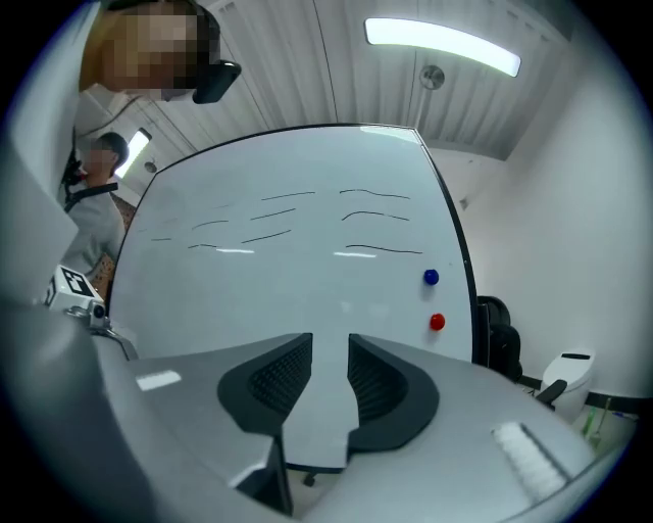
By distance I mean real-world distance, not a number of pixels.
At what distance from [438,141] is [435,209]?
177.8 cm

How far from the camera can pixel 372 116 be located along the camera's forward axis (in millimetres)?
1125

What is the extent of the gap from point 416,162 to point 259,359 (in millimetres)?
455

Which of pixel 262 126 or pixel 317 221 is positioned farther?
pixel 262 126

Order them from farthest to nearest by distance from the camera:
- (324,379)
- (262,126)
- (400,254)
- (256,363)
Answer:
(262,126) > (400,254) > (324,379) > (256,363)

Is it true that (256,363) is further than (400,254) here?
No

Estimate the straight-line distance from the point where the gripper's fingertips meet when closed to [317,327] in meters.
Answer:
0.120

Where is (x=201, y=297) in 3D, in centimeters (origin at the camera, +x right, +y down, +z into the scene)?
(-24.2, 7.5, 24.2)

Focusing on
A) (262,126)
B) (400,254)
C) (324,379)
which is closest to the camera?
(324,379)

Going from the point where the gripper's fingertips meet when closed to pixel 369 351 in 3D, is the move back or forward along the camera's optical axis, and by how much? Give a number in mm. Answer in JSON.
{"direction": "back", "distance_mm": 28}

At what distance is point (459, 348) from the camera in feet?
0.607

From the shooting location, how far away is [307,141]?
14.39 inches

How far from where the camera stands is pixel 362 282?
0.235 m

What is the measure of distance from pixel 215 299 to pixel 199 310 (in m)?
0.046

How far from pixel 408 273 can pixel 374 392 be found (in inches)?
7.95

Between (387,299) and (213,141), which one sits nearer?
(387,299)

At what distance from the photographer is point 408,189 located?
0.288 meters

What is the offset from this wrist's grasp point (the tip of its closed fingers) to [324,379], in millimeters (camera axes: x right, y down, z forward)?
(3, 122, 83)

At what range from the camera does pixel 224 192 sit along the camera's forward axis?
0.326 meters

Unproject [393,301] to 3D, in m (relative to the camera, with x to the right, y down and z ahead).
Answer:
(0.100, 0.066, 0.221)

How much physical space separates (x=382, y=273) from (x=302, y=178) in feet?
0.847

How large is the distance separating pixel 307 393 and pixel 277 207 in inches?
12.92

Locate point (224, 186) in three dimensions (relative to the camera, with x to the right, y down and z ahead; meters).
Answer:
(-0.266, -0.187, 0.334)

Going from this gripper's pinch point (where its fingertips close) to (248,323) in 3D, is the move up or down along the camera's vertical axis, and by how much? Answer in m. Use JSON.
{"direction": "down", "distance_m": 0.051}

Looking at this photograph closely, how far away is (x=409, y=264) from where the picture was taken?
0.238 meters

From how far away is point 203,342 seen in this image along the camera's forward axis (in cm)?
21.3

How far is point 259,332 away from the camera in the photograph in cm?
21.7
